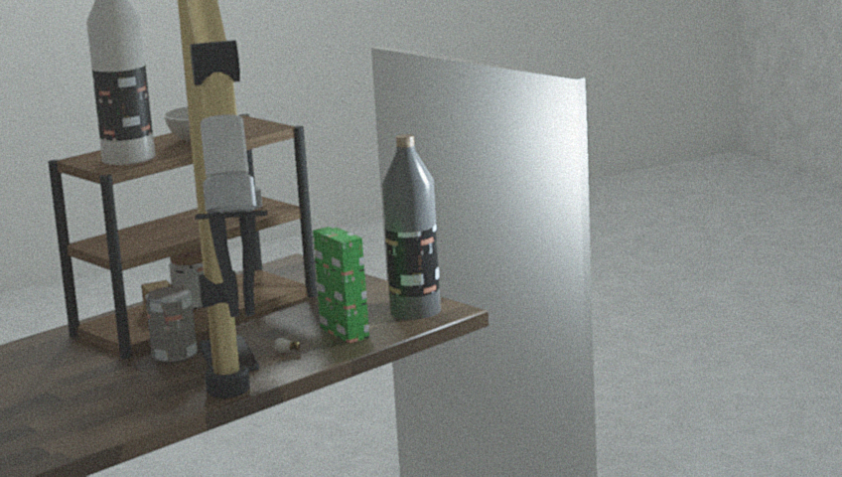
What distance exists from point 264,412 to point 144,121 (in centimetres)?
192.9

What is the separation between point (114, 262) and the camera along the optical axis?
2.867 m

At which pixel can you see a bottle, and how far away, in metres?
(410, 235), 2.975 metres

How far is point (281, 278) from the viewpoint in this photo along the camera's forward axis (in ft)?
10.557

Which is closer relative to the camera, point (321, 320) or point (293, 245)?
point (321, 320)

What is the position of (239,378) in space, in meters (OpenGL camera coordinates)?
(-0.279, -0.215, -2.719)

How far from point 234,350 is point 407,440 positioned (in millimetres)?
1031

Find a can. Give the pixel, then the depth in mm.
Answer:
(171, 324), 2860 mm

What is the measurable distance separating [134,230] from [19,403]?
42.5cm

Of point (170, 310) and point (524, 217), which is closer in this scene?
point (170, 310)

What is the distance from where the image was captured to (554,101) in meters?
3.127

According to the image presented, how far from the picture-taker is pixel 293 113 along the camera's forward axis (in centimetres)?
614.3

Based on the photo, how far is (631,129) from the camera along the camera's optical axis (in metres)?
6.785

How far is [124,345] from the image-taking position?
2.908 m

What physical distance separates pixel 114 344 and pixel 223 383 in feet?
1.031

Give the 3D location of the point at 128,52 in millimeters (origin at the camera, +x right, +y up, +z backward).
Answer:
(-471, 300, -2850)

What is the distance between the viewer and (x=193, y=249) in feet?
9.769

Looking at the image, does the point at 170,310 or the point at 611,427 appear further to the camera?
the point at 611,427

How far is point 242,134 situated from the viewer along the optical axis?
216.6 cm
